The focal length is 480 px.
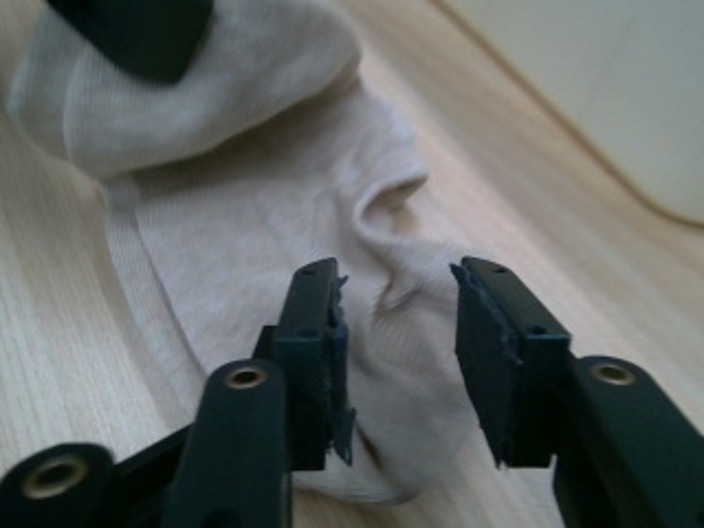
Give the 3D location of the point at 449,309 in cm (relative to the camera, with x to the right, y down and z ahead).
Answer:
(2.1, 1.0, 10.2)

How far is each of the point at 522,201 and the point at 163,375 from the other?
0.390ft

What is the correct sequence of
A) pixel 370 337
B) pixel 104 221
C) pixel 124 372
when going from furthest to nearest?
pixel 104 221
pixel 124 372
pixel 370 337

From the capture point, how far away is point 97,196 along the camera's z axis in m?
0.15

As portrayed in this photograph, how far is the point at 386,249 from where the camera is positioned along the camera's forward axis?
0.10 meters

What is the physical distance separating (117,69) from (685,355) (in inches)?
6.06

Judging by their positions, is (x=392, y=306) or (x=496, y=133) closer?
(x=392, y=306)

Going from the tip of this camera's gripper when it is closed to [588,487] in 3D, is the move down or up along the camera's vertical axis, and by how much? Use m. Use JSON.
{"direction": "down", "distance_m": 0.021}

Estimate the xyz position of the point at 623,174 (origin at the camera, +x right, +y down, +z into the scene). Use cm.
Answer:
(9.0, -3.0, 15.7)

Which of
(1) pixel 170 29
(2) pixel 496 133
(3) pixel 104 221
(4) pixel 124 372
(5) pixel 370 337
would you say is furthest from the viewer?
(2) pixel 496 133

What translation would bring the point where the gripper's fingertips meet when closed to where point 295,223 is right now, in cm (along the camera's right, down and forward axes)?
(-2.4, -1.7, 0.6)

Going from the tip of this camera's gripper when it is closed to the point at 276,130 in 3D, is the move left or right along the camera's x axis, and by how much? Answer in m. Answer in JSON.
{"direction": "left", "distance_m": 0.032}

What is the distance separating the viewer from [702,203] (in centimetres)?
14.0

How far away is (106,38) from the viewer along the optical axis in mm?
82

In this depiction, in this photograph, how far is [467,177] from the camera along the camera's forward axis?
160 mm

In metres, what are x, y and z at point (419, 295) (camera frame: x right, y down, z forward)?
(0.014, 0.007, 0.103)

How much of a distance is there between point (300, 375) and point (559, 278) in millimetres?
104

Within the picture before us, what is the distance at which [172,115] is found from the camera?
0.10m

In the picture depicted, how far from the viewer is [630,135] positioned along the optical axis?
14.7cm

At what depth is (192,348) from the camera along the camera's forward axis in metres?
0.10

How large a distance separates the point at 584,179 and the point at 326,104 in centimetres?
9.1

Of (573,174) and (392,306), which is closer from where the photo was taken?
(392,306)

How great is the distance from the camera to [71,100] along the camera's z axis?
3.66 inches

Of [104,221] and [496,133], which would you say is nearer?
[104,221]

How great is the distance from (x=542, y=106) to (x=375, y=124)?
8.3 cm

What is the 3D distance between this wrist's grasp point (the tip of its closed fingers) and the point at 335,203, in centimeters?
2.7
